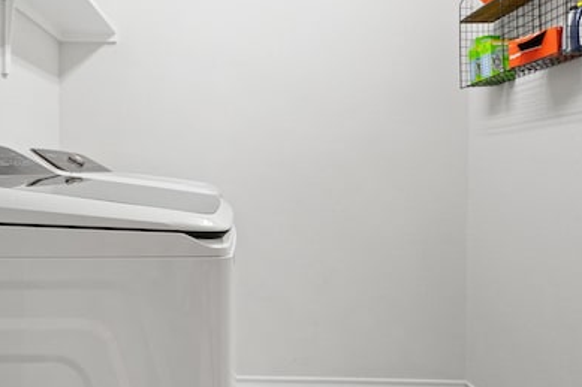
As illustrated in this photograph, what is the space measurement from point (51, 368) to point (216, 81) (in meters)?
1.98

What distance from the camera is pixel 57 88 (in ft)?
8.86

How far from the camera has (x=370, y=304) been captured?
2.76 metres

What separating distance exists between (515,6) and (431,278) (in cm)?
130

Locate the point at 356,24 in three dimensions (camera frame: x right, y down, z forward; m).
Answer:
(0.32, -0.82, 2.70)

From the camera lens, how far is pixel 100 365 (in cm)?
91

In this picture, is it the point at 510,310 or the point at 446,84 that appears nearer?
the point at 510,310

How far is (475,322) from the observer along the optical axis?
8.73ft

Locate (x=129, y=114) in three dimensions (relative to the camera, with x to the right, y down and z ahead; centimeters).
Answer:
(-77, -38, 273)

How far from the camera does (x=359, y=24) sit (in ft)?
8.86

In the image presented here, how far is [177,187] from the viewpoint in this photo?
4.06 ft

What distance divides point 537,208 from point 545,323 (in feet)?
1.36

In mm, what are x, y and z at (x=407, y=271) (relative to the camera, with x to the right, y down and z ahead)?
(565, 374, 2753)

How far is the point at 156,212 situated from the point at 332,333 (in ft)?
6.54

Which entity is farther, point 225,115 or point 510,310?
point 225,115

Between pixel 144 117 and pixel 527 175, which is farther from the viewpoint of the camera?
pixel 144 117

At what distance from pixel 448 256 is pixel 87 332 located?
7.01 feet

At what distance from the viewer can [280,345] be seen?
9.10 ft

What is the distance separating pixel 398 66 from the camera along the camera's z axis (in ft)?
8.90

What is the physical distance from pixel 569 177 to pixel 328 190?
1.16 meters

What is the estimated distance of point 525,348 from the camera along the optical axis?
2.17m
